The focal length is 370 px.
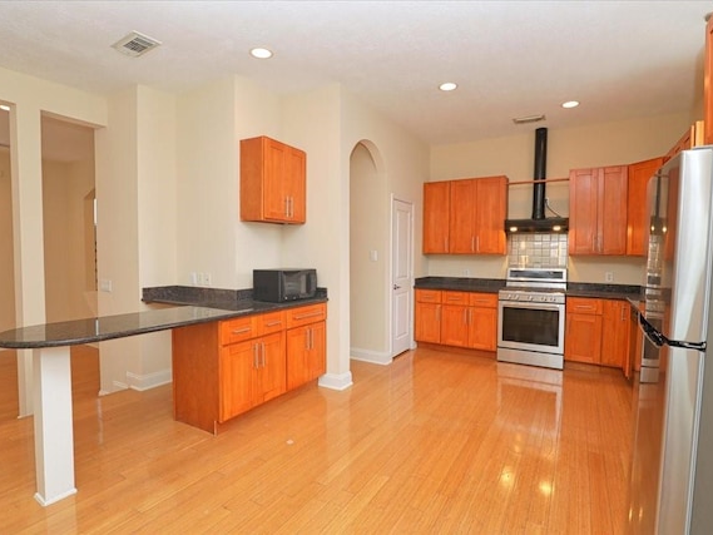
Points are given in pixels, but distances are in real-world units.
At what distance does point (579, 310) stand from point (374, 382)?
100 inches

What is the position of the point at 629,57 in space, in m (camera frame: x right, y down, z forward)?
(2.22, -1.71, 2.93)

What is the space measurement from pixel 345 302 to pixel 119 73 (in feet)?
9.52

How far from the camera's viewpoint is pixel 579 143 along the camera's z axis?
467cm

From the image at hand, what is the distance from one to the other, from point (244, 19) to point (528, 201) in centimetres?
405

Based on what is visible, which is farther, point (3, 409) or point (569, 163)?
point (569, 163)

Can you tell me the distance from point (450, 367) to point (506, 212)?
7.46 feet

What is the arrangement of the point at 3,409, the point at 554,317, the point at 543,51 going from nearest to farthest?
the point at 543,51
the point at 3,409
the point at 554,317

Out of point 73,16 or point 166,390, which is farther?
point 166,390

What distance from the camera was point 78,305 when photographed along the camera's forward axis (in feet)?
20.3

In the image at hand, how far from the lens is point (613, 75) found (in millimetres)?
3270

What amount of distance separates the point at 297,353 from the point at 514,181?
375 centimetres

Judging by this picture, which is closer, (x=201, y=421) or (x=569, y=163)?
(x=201, y=421)

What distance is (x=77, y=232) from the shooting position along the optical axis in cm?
613

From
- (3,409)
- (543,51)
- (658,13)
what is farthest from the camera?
(3,409)

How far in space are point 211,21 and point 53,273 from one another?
18.0 feet

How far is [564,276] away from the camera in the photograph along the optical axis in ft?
15.6

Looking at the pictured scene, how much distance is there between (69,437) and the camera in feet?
7.04

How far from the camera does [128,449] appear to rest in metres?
2.62

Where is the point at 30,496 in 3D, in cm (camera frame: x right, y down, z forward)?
(-181, 127, 212)

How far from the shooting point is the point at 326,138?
363 cm

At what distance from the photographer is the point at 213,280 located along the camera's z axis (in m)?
3.63

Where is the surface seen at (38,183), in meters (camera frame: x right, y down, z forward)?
(-2.88, -0.76, 3.45)
